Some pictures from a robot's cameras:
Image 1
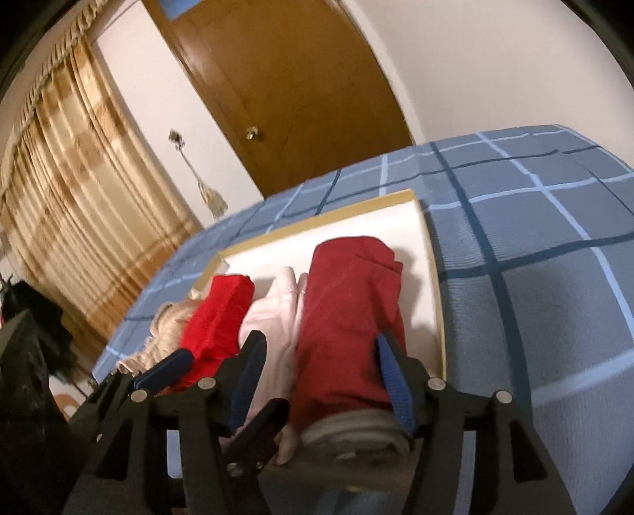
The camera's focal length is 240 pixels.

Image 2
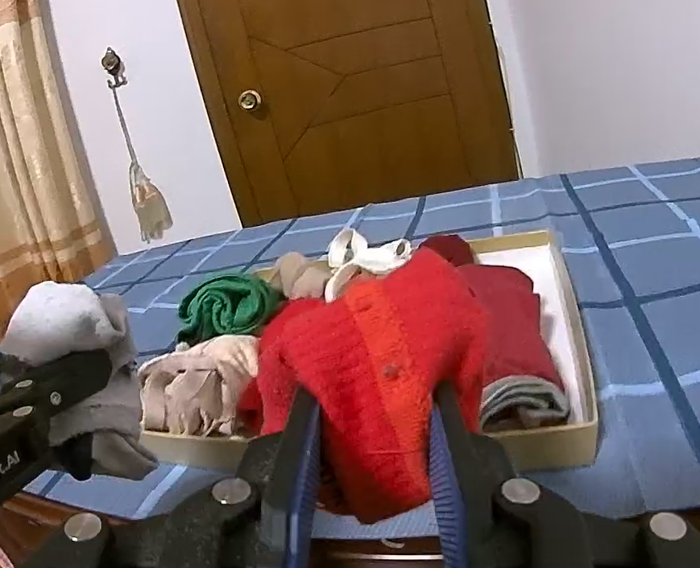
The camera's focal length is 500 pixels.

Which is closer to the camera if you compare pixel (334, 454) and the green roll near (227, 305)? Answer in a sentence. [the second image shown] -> Of the green roll near (227, 305) and pixel (334, 454), the one nearer the lens is pixel (334, 454).
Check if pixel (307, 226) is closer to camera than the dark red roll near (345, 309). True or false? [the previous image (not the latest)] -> False
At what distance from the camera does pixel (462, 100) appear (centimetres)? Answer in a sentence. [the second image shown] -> The distance from the camera to pixel (462, 100) is 144.2 cm.
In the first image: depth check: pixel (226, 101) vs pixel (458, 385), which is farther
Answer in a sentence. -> Depth comparison of pixel (226, 101) and pixel (458, 385): the farther is pixel (226, 101).
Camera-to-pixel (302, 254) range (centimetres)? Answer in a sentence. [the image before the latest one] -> From where the picture was taken, pixel (302, 254) is about 28.2 cm away.
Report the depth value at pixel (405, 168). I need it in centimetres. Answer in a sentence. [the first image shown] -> In camera coordinates, pixel (405, 168) has a depth of 33.8 cm.
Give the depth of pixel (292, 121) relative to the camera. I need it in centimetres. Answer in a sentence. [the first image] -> The camera's distance to pixel (292, 121) comes out to 108.7 cm.
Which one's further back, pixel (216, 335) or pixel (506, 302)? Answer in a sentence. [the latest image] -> Looking at pixel (216, 335) and pixel (506, 302), the one further back is pixel (216, 335).
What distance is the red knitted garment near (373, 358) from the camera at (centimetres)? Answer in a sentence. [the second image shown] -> From the lens, the red knitted garment near (373, 358) is about 11.3 cm away.
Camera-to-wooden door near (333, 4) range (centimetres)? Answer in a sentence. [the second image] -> Measured from the camera, the wooden door near (333, 4) is 128.9 cm away.
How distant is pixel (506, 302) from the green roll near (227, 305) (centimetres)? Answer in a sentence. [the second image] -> The distance from the green roll near (227, 305) to pixel (506, 302) is 19.6 cm.
